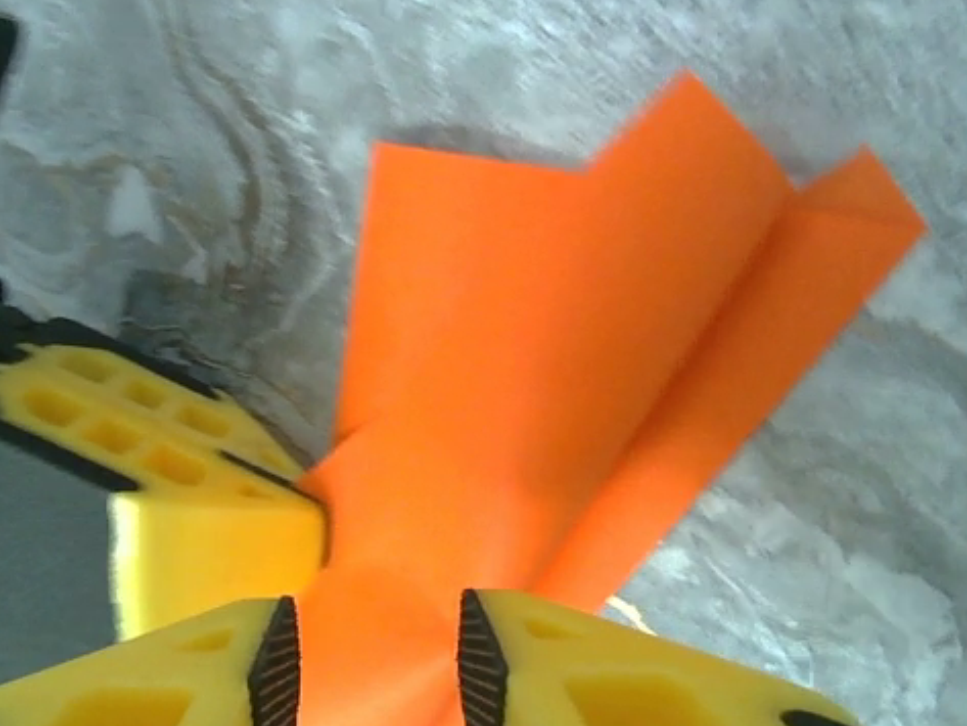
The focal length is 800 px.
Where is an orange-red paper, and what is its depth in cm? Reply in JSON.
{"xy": [575, 338], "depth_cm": 11.7}
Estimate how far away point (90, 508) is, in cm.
12.2
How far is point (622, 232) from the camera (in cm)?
11.2
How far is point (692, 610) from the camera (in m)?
0.114
